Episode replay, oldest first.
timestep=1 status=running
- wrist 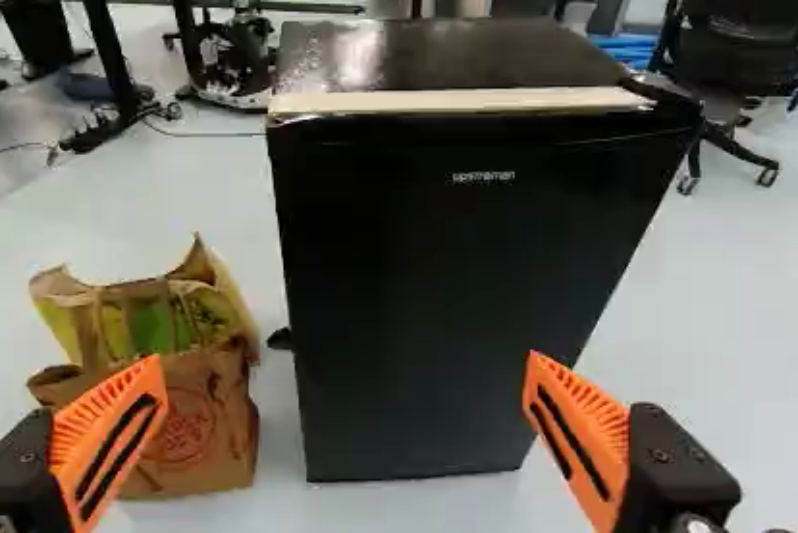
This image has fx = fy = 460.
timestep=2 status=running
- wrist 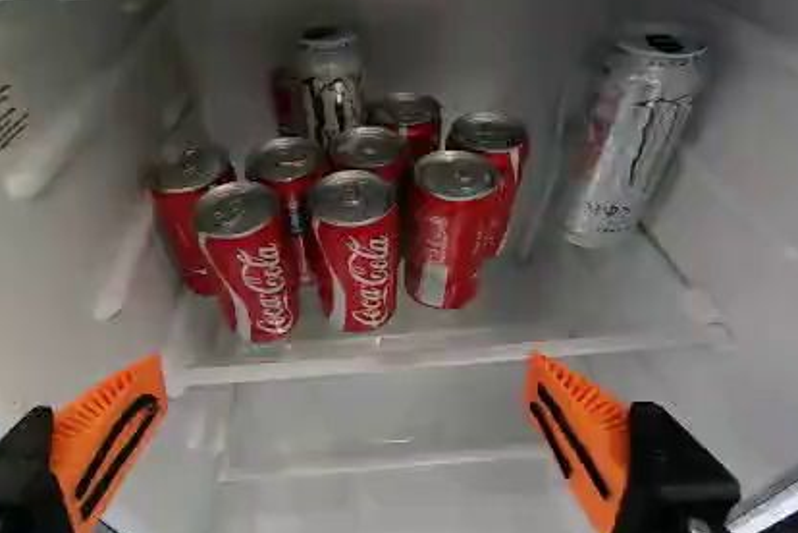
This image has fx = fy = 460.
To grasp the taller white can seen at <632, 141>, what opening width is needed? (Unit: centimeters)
5.9cm or so.
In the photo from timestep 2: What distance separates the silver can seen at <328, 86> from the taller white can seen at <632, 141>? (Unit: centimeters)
It comes to 21.6cm.
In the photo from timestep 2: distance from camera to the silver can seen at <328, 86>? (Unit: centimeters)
Depth: 35.1cm.
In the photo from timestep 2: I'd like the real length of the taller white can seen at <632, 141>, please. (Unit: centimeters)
About 15.7cm, I think.
